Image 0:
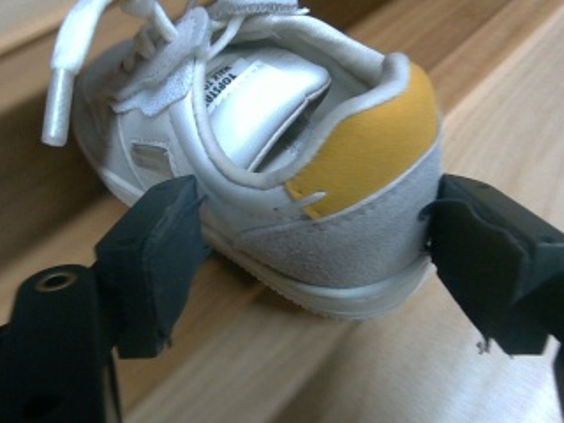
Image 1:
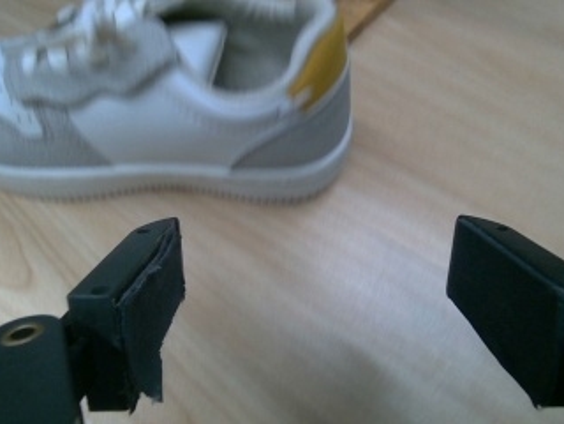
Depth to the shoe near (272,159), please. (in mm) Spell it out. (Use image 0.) one hundred ten millimetres
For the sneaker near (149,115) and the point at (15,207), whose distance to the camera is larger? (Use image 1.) the point at (15,207)
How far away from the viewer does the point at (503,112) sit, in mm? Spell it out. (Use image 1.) one hundred ninety-four millimetres
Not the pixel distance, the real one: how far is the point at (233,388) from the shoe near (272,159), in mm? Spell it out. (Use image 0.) seventy-seven millimetres
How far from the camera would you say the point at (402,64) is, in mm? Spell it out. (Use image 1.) two hundred nine millimetres
